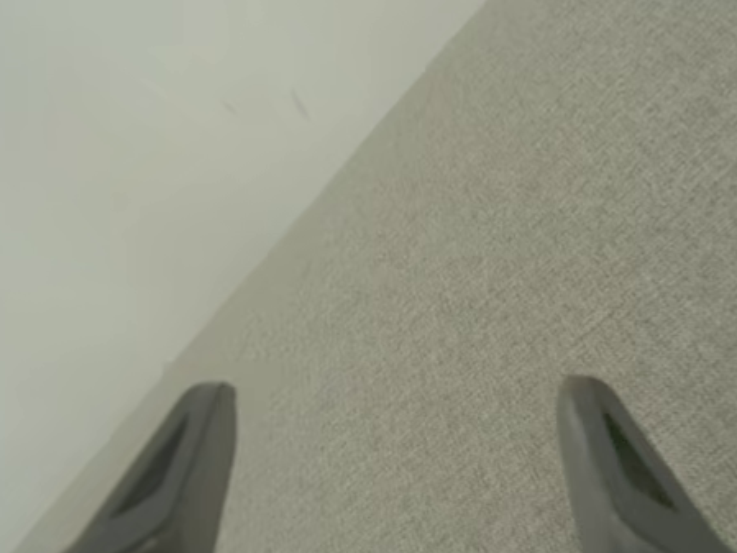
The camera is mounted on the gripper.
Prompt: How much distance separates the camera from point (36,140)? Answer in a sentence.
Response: The camera's distance to point (36,140) comes out to 58.9 centimeters.

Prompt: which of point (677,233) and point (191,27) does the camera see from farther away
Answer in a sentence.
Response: Comparing point (191,27) and point (677,233), the more distant object is point (191,27).

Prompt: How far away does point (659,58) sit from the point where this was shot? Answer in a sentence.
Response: The camera is separated from point (659,58) by 23.6 centimeters.

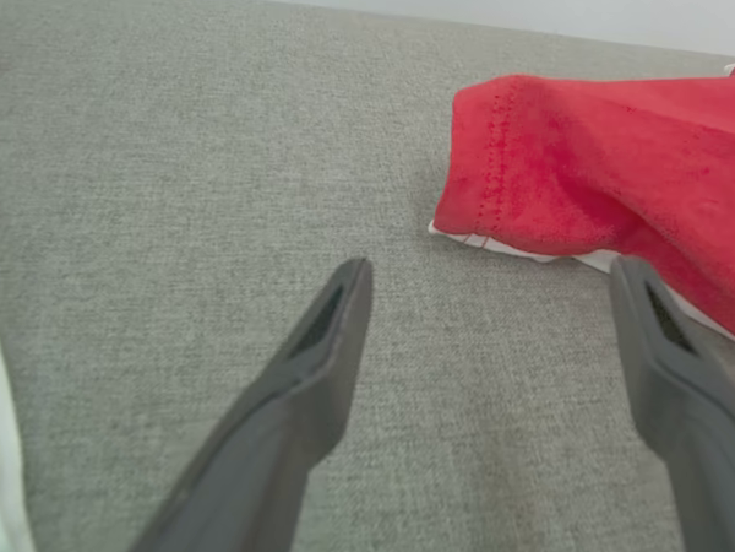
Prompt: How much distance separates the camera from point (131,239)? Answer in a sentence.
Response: The camera's distance to point (131,239) comes out to 17.2 centimeters.

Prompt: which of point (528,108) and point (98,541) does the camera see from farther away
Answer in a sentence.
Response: Comparing point (98,541) and point (528,108), the more distant object is point (528,108).

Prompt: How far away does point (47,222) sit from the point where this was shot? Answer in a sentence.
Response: The camera is separated from point (47,222) by 17.4 centimeters.

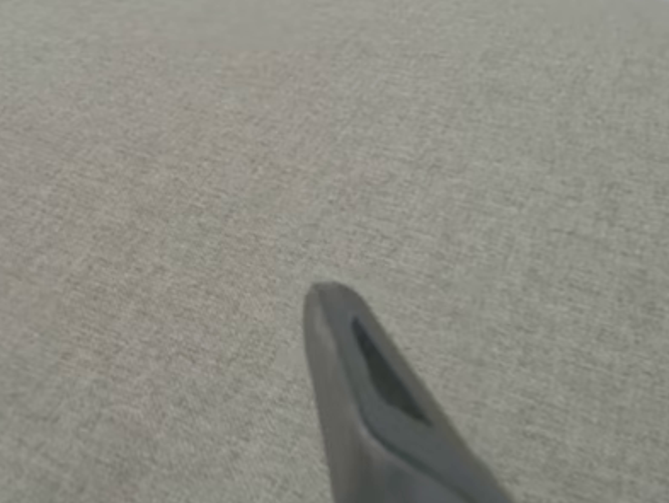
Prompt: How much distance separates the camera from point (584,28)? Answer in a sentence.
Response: The camera's distance to point (584,28) comes out to 28.8 centimeters.

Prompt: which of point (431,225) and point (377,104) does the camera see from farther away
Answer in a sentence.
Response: Comparing point (377,104) and point (431,225), the more distant object is point (377,104).

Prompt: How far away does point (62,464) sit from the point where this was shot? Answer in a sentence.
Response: The camera is separated from point (62,464) by 15.2 centimeters.

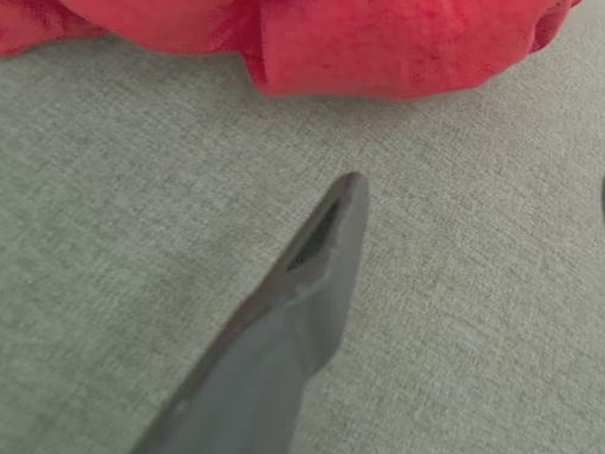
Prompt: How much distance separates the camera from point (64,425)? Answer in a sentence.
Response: The camera's distance to point (64,425) comes out to 12.7 centimeters.

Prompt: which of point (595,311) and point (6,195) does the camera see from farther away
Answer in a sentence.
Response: Comparing point (6,195) and point (595,311), the more distant object is point (595,311).

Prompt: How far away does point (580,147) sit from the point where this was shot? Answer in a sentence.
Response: The camera is separated from point (580,147) by 22.3 centimeters.

